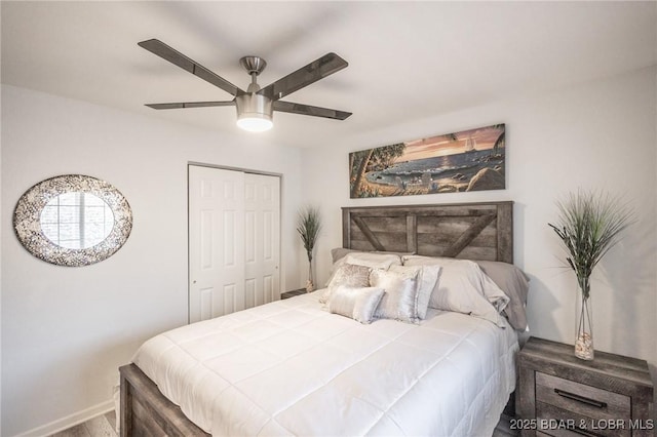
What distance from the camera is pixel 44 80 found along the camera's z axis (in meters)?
2.10

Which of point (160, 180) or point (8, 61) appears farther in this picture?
point (160, 180)

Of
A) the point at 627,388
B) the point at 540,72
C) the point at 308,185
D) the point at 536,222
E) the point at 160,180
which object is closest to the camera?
the point at 627,388

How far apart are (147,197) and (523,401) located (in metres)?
3.49

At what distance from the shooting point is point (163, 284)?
2.93 metres

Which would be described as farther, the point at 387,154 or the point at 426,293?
the point at 387,154

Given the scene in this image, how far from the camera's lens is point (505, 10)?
1438 millimetres

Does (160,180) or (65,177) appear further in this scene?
(160,180)

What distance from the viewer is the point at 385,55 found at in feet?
6.02

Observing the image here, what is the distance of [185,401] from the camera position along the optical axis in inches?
58.2

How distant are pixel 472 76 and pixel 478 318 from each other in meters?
1.76

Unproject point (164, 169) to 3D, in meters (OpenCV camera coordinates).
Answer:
(-1.63, -0.49, 2.95)

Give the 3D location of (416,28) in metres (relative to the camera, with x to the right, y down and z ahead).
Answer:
(0.47, -1.01, 1.57)

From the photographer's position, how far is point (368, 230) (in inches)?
135

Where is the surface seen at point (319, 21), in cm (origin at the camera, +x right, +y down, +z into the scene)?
(-4, -100, 150)

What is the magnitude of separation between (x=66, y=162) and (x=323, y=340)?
2.47 metres

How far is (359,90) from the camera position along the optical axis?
7.68ft

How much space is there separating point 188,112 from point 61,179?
3.74 feet

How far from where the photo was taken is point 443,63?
1.92m

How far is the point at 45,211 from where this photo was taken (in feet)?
7.48

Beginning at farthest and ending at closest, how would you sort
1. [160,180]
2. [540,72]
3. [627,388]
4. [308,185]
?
[308,185] > [160,180] > [540,72] > [627,388]

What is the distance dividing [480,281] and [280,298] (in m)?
2.51

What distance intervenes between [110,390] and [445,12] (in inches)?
146
